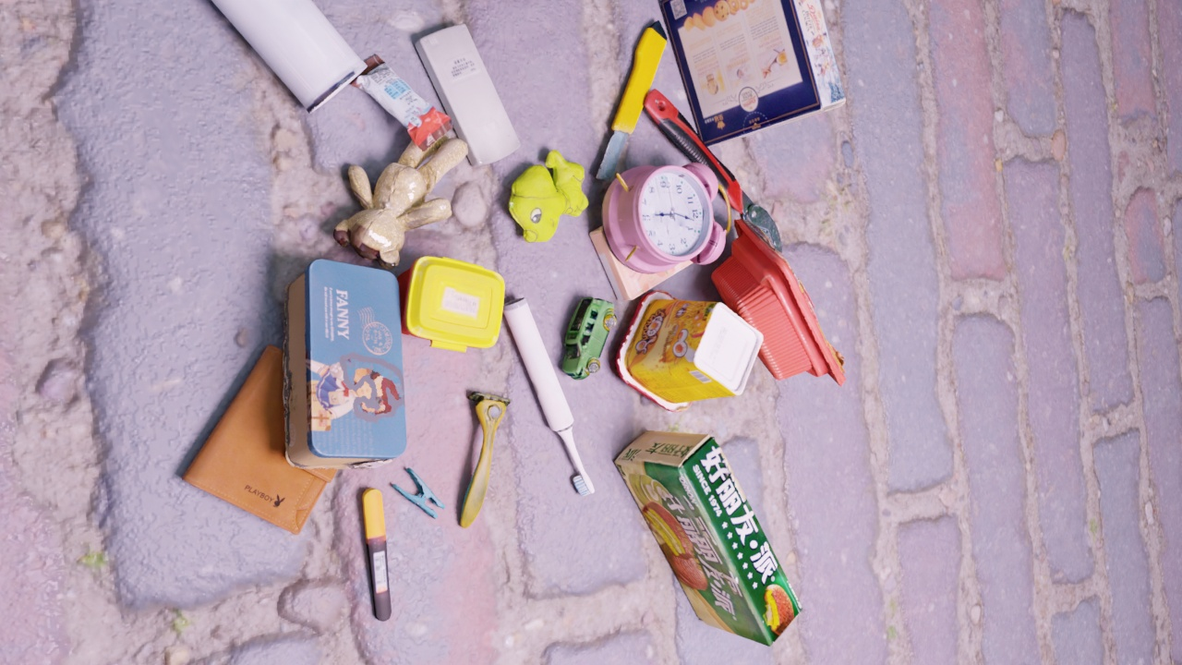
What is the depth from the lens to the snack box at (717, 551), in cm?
92.5
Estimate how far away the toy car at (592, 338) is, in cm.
89.1
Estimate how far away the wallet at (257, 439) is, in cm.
72.7
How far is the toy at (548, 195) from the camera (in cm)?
87.8
